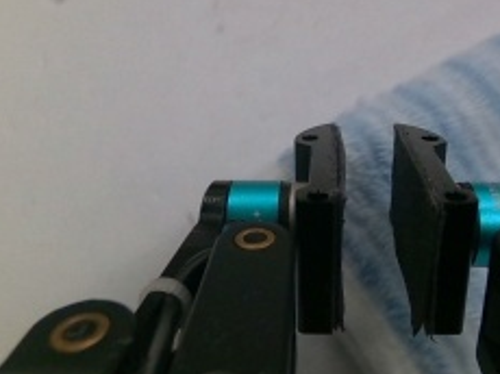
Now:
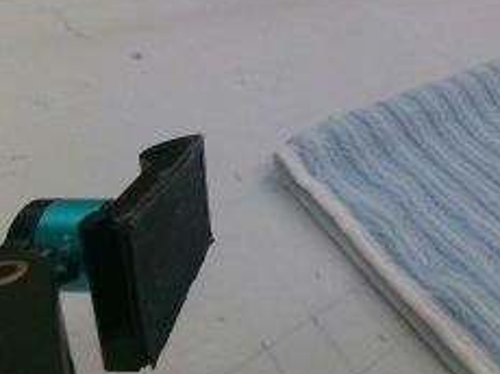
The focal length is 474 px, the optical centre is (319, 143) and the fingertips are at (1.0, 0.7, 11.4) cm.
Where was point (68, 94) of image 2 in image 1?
out of view
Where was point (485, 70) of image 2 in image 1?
out of view
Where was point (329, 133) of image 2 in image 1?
[358, 132]
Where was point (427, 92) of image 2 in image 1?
out of view
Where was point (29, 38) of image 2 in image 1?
out of view
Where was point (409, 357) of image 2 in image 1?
out of view
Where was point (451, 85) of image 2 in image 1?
out of view
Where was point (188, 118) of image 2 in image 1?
[125, 105]
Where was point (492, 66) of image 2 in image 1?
out of view
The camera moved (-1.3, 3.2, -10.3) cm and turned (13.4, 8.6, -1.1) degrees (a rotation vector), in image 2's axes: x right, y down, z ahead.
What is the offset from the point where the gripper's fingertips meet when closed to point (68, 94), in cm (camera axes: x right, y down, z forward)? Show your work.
In image 1: out of view, so can't triangulate
Depth: about 22.2 cm
Right of the camera = (x - centre x) * depth / focal length = (68 - 319) * 22.2 / 474 = -11.8 cm
Down from the camera = (y - centre y) * depth / focal length = (94 - 143) * 22.2 / 474 = -2.3 cm
Offset = (right, down, depth) - fingertips = (-11.8, -2.3, 22.2) - (1.0, 0.7, 11.4) = (-12.8, -3.0, 10.8) cm
Between the fingers? no
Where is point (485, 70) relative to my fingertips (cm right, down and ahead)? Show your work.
In image 1: out of view, so can't triangulate
Depth: about 29.5 cm
Right of the camera = (x - centre x) * depth / focal length = (485 - 319) * 29.5 / 474 = 10.3 cm
Down from the camera = (y - centre y) * depth / focal length = (70 - 143) * 29.5 / 474 = -4.5 cm
Offset = (right, down, depth) - fingertips = (10.3, -4.5, 29.5) - (1.0, 0.7, 11.4) = (9.3, -5.2, 18.1) cm
Between the fingers? no
